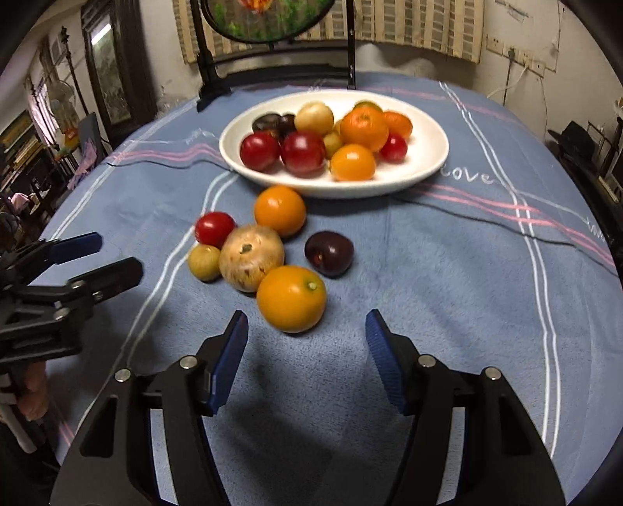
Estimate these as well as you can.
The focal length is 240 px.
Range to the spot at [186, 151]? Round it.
Depth: 0.29 metres.
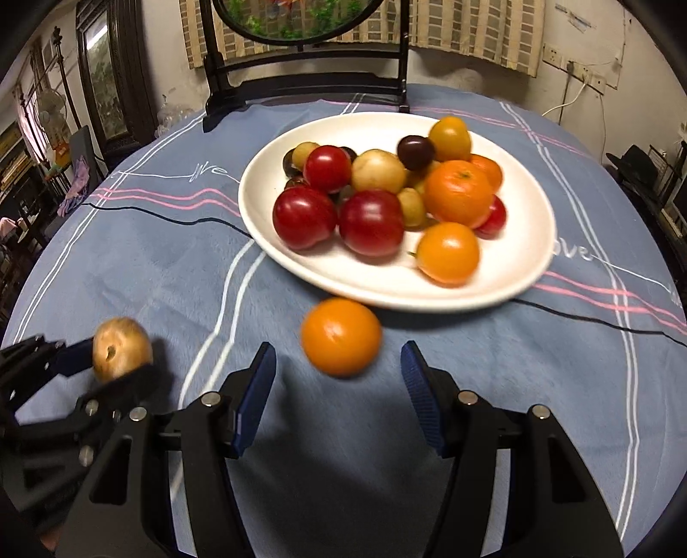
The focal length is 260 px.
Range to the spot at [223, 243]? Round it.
Depth: 0.18 metres.
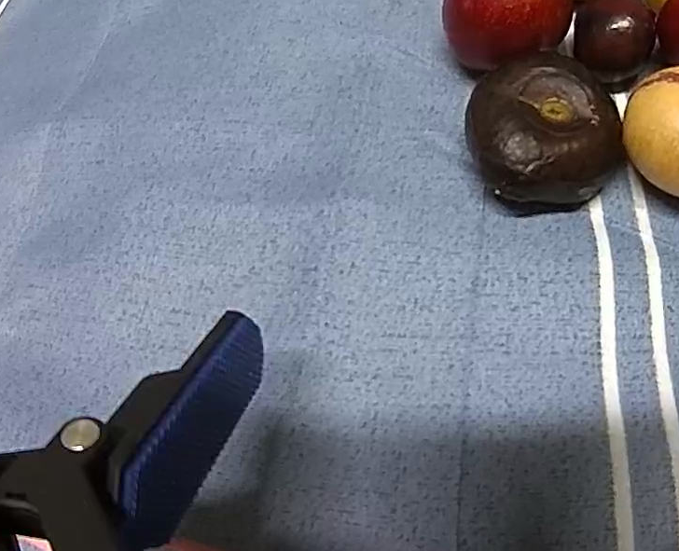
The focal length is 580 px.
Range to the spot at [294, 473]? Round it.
Depth: 0.13 metres.
